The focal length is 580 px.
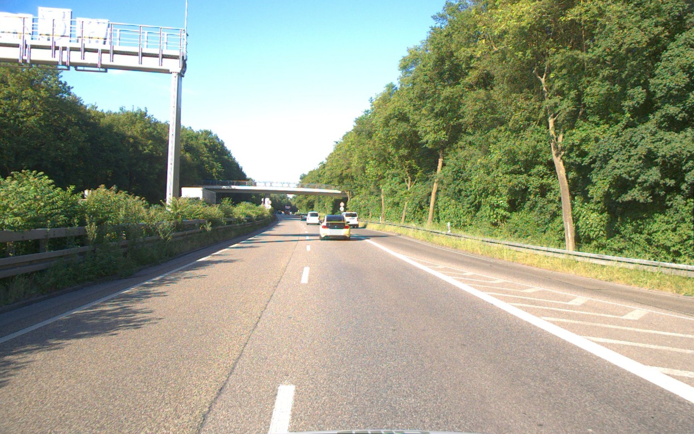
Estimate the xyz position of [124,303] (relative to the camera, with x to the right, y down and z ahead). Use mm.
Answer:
(-3857, 1450, 9887)

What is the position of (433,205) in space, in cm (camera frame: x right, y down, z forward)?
(663, -60, 4794)

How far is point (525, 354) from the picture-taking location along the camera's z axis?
6.43 meters

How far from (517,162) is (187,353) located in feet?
79.7

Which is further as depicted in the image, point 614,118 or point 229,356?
point 614,118

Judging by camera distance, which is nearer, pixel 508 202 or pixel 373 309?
pixel 373 309

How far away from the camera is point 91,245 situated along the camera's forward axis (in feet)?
42.0

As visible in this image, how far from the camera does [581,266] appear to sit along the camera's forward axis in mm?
18962

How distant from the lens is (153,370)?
225 inches

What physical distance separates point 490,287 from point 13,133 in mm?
59009

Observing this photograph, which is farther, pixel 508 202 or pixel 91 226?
pixel 508 202

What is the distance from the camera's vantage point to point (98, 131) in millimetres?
72804

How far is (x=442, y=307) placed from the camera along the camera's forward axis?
972 centimetres

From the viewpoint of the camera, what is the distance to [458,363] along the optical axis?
20.0 feet

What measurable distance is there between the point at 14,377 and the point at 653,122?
1894cm

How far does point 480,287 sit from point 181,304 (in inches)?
250

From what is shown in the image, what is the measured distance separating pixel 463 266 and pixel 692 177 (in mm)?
7121

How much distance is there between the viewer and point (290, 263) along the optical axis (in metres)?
17.9

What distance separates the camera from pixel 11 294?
31.4ft

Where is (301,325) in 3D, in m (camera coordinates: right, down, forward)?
(-0.70, 1.49, 8.14)

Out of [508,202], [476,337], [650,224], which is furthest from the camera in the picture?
[508,202]

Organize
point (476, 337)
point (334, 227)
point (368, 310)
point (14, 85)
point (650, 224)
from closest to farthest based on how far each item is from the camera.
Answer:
point (476, 337) → point (368, 310) → point (650, 224) → point (334, 227) → point (14, 85)

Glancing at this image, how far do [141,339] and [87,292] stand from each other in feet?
16.0
